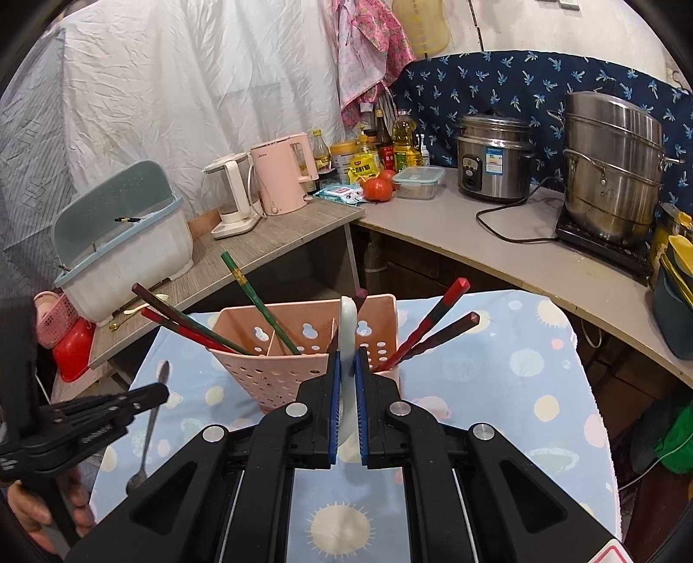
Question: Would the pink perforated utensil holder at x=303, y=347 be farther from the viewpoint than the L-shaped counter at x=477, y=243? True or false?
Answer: False

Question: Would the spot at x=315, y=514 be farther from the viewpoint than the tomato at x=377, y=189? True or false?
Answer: False

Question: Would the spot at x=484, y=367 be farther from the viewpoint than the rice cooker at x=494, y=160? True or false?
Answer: False

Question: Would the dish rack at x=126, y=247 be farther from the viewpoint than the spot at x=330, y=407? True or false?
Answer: True

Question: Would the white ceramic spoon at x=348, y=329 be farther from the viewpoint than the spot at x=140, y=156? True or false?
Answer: False

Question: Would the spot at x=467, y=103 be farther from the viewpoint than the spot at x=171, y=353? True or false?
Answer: True

